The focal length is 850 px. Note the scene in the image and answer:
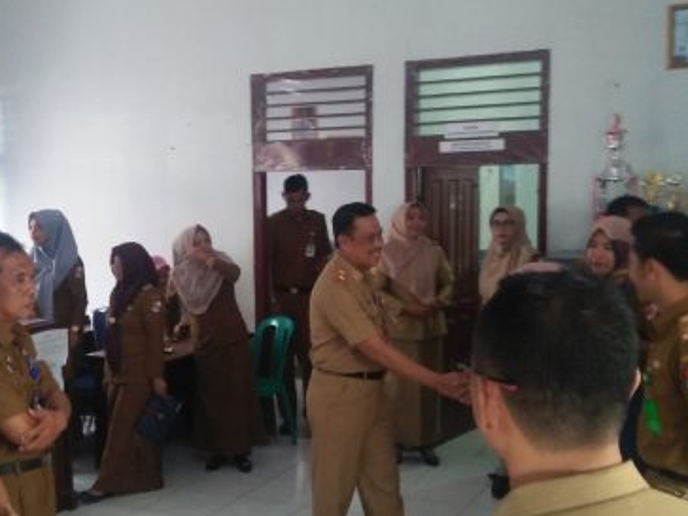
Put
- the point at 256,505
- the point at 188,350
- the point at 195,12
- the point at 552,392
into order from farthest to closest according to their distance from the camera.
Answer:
the point at 195,12 → the point at 188,350 → the point at 256,505 → the point at 552,392

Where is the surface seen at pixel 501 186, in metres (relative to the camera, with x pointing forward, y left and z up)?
(6.24, -1.13, 0.51)

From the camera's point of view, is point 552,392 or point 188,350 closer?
point 552,392

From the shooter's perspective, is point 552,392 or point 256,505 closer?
point 552,392

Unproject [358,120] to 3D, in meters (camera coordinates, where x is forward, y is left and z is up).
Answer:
(6.24, -0.10, 1.00)

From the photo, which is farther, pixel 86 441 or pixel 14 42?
pixel 14 42

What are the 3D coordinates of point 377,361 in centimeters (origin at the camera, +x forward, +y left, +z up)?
(333, -13, -41)

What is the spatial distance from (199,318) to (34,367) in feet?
8.81

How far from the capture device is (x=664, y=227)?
8.23 ft

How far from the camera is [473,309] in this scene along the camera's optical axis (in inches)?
236

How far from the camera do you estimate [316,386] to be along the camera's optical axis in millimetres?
3460

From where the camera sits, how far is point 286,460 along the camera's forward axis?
5.27 m

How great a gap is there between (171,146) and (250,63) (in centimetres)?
97

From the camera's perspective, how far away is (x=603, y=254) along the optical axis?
3.94m

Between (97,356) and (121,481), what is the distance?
90 centimetres

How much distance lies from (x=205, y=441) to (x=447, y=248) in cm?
218

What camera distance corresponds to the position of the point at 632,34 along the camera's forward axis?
5.40 metres

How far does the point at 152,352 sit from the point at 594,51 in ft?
10.8

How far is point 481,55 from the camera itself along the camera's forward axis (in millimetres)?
5783

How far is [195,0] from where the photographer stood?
669 centimetres

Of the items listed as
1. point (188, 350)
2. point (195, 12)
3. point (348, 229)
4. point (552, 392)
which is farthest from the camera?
point (195, 12)

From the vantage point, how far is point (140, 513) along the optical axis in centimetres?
441

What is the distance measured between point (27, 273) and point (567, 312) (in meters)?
1.84
